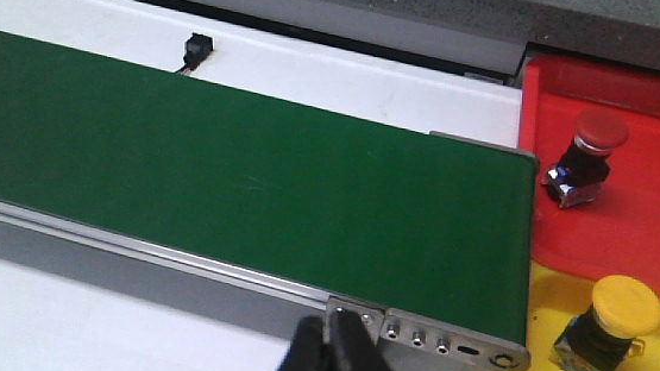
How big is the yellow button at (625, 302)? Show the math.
Real size: about 3.6 cm
Opposite edges: (612, 275), (641, 334)
Apparent size = sqrt((641 - 612)^2 + (334 - 275)^2) = 66 px
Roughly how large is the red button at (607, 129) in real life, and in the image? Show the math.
Real size: about 3.6 cm
Opposite edges: (576, 129), (627, 129)
Apparent size = 627 - 576 = 51 px
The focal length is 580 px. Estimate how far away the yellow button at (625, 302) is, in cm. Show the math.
Depth = focal length * real size / apparent size = 580 * 3.6 / 66 = 31.6 cm
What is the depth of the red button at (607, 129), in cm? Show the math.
Depth = focal length * real size / apparent size = 580 * 3.6 / 51 = 40.9 cm
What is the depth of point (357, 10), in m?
0.564
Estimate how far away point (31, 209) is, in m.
0.355
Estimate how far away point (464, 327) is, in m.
0.323
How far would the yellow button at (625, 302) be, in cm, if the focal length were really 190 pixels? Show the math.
Depth = focal length * real size / apparent size = 190 * 3.6 / 66 = 10.4 cm
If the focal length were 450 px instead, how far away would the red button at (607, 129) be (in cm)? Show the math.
Depth = focal length * real size / apparent size = 450 * 3.6 / 51 = 31.8 cm
